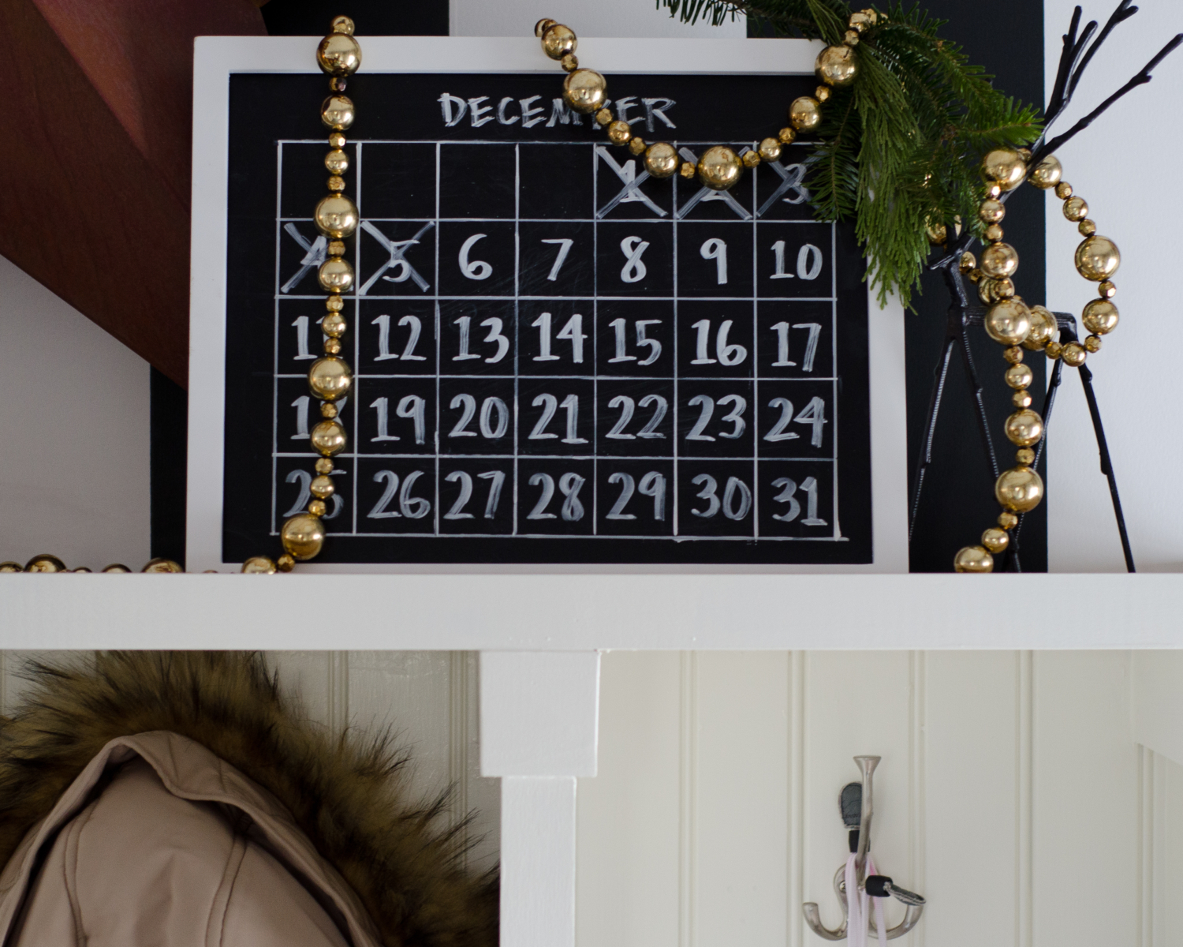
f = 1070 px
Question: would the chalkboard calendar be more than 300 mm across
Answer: Yes

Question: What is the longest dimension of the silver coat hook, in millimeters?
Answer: I'd put the silver coat hook at 136 mm.

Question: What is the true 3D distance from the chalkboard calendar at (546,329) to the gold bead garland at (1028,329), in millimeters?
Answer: That's roughly 302 mm.

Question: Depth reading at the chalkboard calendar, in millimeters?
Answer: Maybe 684 mm.

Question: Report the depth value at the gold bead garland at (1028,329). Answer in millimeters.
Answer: 667 mm, roughly.

